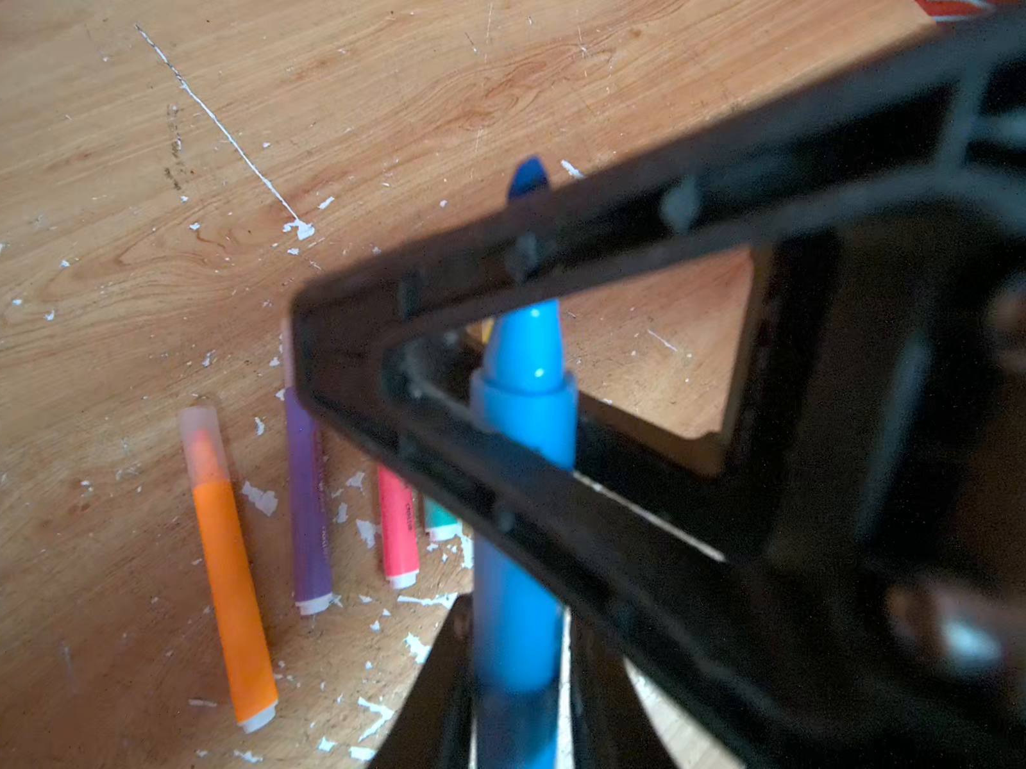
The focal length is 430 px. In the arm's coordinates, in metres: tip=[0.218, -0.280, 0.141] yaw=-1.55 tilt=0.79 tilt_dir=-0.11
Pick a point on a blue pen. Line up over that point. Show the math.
Blue pen: at (511, 604)
Spot straight below the gripper: (511, 619)
Error right in the image ≈ -0.004 m
Error up in the image ≈ 0.007 m
Image right, in the arm's axes = (cos(yaw), sin(yaw)) = (cos(-1.55), sin(-1.55)) = (0.021, -1.000)
Image up, in the arm's axes = (-sin(yaw), cos(yaw)) = (1.000, 0.021)
Move = error right × image right + error up × image up = -0.004 × (0.021, -1.000) + 0.007 × (1.000, 0.021) = (0.007, 0.004) m
New position = tip + move = (0.218, -0.280) + (0.007, 0.004) = (0.225, -0.276) m
Length of the move = √(0.007² + 0.004²) = 0.008 m
Lined up before moving (within 0.02 m)? 0.008 < 0.02, so yes
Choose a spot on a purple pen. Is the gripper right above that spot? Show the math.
Purple pen: at (310, 532)
Spot straight below the gripper: (511, 619)
Error right in the image ≈ -0.079 m
Error up in the image ≈ 0.015 m
Image right, in the arm's axes = (cos(yaw), sin(yaw)) = (cos(-1.55), sin(-1.55)) = (0.021, -1.000)
Image up, in the arm's axes = (-sin(yaw), cos(yaw)) = (1.000, 0.021)
Move = error right × image right + error up × image up = -0.079 × (0.021, -1.000) + 0.015 × (1.000, 0.021) = (0.013, 0.079) m
New position = tip + move = (0.218, -0.280) + (0.013, 0.079) = (0.231, -0.201) m
Length of the move = √(0.013² + 0.079²) = 0.080 m
Lined up (within 0.02 m)? 0.080 ≥ 0.02, so no
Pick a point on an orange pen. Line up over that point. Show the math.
Orange pen: at (245, 652)
Spot straight below the gripper: (511, 619)
Error right in the image ≈ -0.099 m
Error up in the image ≈ -0.030 m
Image right, in the arm's axes = (cos(yaw), sin(yaw)) = (cos(-1.55), sin(-1.55)) = (0.021, -1.000)
Image up, in the arm's axes = (-sin(yaw), cos(yaw)) = (1.000, 0.021)
Move = error right × image right + error up × image up = -0.099 × (0.021, -1.000) + (-0.030) × (1.000, 0.021) = (-0.032, 0.098) m
New position = tip + move = (0.218, -0.280) + (-0.032, 0.098) = (0.186, -0.182) m
Length of the move = √((-0.032)² + 0.098²) = 0.103 m
Lined up before moving (within 0.02 m)? 0.103 ≥ 0.02, so no
